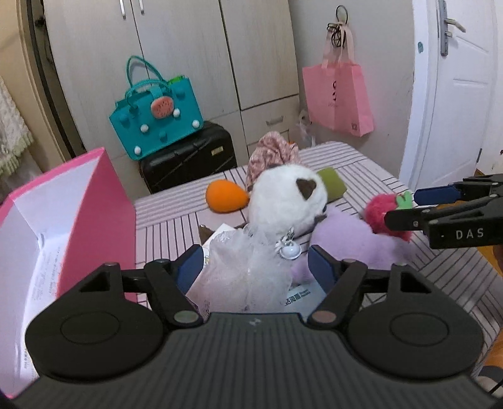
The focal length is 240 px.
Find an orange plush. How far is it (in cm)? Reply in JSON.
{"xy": [226, 196], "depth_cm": 27.6}
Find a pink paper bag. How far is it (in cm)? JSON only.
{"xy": [334, 86], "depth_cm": 79.9}
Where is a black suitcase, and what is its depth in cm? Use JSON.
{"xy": [203, 154], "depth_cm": 81.0}
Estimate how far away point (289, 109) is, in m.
1.154
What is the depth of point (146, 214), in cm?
30.9
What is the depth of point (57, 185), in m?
0.242
